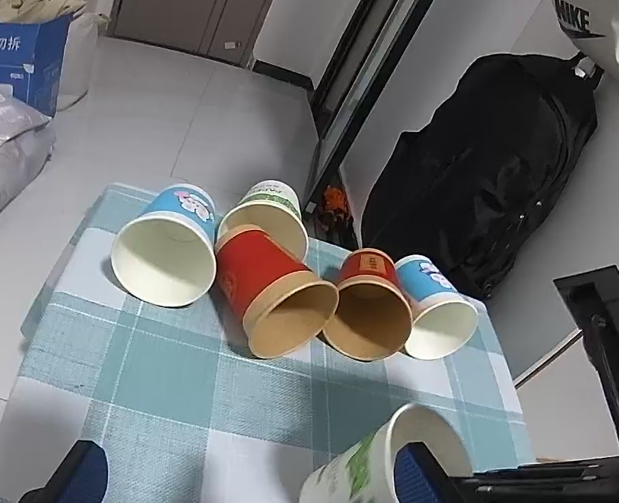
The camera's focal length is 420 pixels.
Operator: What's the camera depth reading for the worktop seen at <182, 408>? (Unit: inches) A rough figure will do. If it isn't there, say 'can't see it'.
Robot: 9 inches
